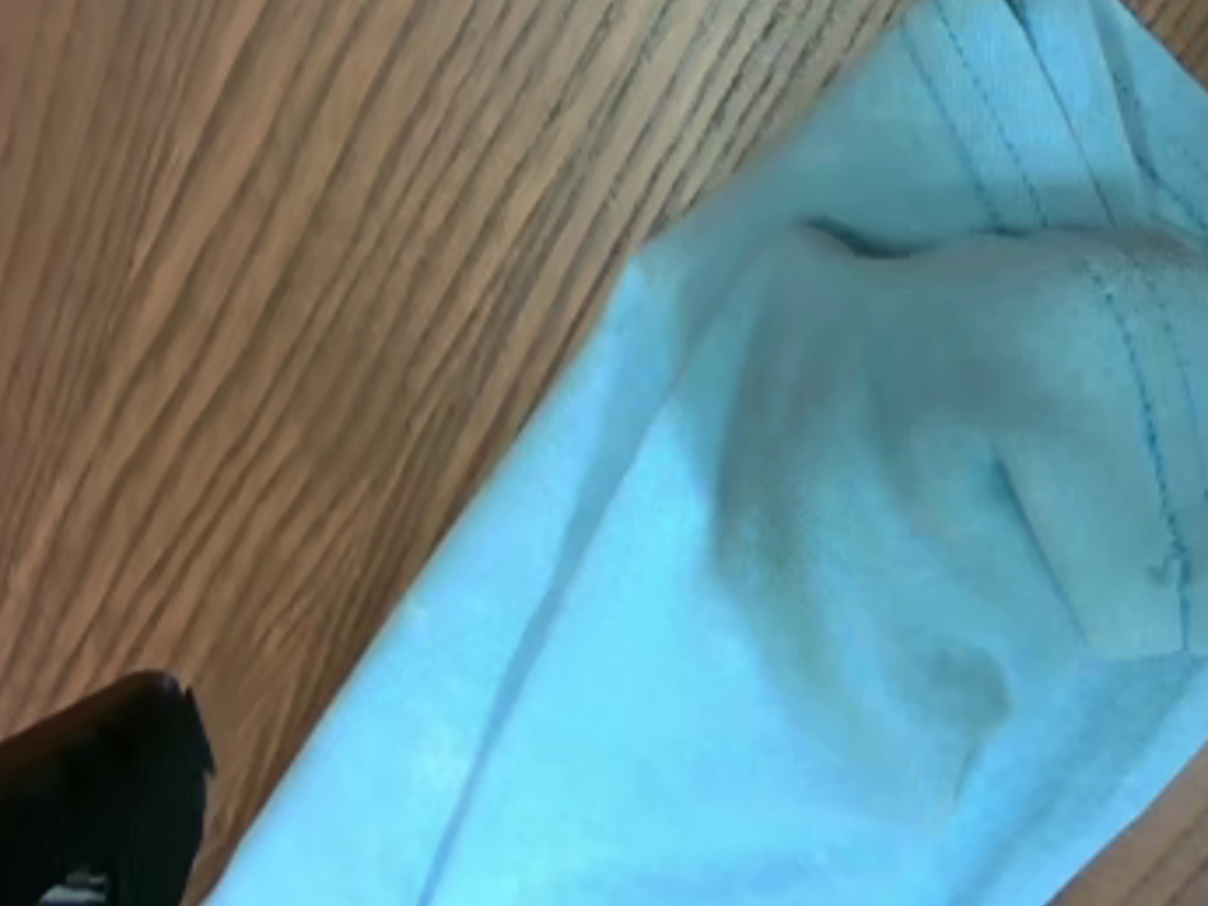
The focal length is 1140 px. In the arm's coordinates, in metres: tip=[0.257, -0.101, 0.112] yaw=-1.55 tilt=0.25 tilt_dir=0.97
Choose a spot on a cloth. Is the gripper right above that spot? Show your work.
Cloth: at (1003, 418)
Spot straight below the gripper: (841, 414)
Offset right in the picture ≈ 0.023 m
Offset up in the picture ≈ 0.003 m
Picture right, in the arm's axes = (cos(yaw), sin(yaw)) = (cos(-1.55), sin(-1.55)) = (0.021, -1.000)
Picture up, in the arm's axes = (-sin(yaw), cos(yaw)) = (1.000, 0.021)
Move = offset right × picture right + offset up × picture up = 0.023 × (0.021, -1.000) + 0.003 × (1.000, 0.021) = (0.003, -0.023) m
New position = tip + move = (0.257, -0.101) + (0.003, -0.023) = (0.260, -0.124) m
Distance to move = √(0.003² + (-0.023)²) = 0.023 m
Lined up (within 0.02 m)? 0.023 ≥ 0.02, so no
